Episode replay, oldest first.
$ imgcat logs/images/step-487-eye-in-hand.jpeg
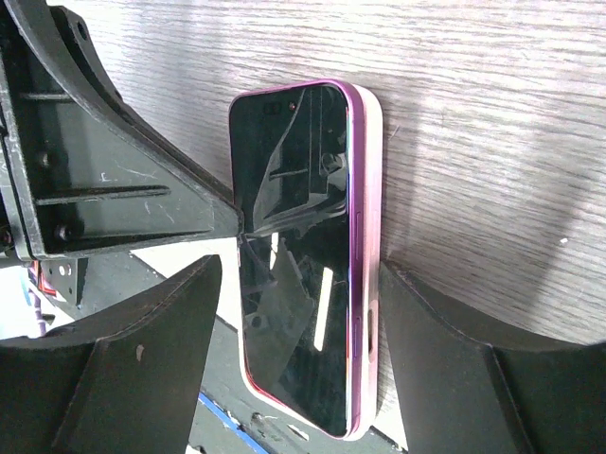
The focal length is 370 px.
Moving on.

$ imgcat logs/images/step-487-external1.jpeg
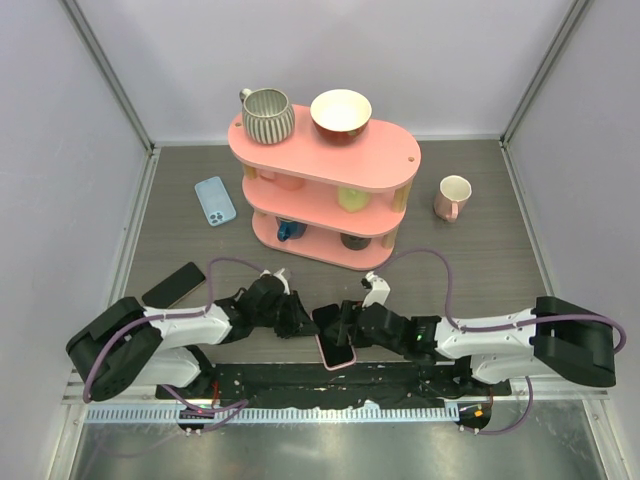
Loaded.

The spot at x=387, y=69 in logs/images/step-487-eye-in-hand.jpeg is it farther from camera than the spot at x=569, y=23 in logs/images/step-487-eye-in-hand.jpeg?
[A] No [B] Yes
[B] Yes
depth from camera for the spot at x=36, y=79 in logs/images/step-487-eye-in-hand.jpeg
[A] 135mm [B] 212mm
[A] 135mm
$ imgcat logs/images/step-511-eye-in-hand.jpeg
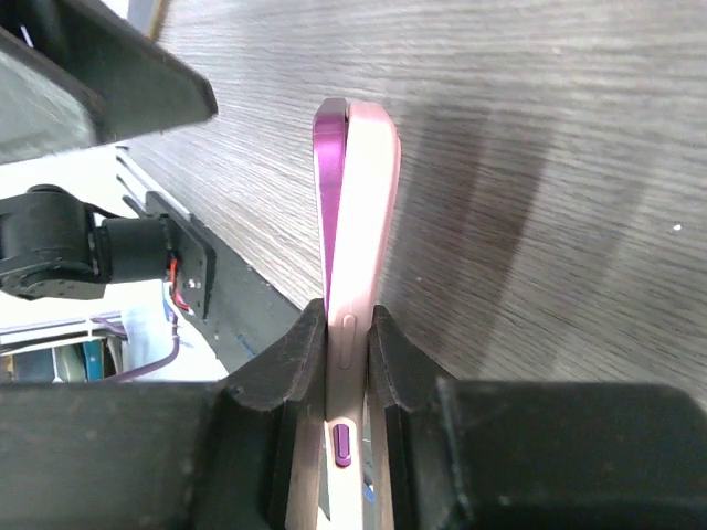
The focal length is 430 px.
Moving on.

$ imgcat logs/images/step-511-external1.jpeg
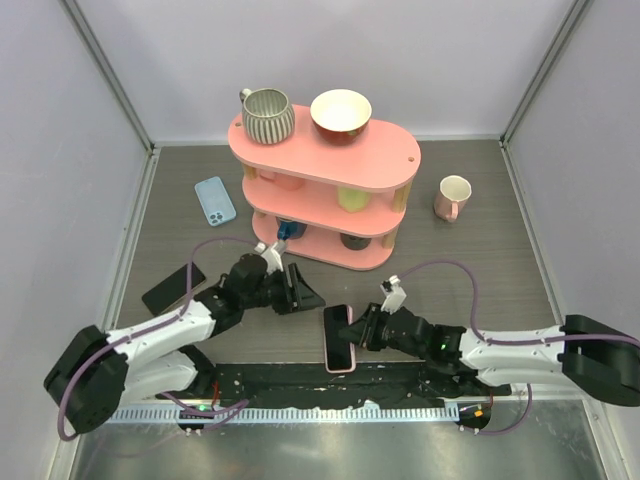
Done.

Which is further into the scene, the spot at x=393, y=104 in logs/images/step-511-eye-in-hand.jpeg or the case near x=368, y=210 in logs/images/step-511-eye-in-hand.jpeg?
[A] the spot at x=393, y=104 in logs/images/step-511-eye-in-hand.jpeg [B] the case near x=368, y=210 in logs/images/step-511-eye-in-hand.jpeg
[A] the spot at x=393, y=104 in logs/images/step-511-eye-in-hand.jpeg
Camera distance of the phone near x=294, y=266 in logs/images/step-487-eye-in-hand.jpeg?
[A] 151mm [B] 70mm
[A] 151mm
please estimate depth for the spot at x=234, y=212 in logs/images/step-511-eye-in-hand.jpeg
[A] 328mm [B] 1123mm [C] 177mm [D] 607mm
[A] 328mm
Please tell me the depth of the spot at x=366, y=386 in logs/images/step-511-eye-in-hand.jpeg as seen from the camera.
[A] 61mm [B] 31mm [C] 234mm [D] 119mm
[D] 119mm
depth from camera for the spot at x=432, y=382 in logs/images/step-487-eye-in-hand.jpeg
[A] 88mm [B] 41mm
[A] 88mm
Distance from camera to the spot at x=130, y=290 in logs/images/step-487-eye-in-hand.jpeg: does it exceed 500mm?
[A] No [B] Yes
[A] No
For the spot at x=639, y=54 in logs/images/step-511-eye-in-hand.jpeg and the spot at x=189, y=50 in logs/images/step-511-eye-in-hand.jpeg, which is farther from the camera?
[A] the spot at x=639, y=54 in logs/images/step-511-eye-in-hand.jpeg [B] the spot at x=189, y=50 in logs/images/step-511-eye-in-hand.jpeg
[B] the spot at x=189, y=50 in logs/images/step-511-eye-in-hand.jpeg
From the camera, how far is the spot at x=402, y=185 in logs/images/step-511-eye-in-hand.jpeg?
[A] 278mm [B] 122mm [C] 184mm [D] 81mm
[C] 184mm
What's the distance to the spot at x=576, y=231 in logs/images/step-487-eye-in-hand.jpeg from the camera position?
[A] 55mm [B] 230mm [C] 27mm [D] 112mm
[D] 112mm
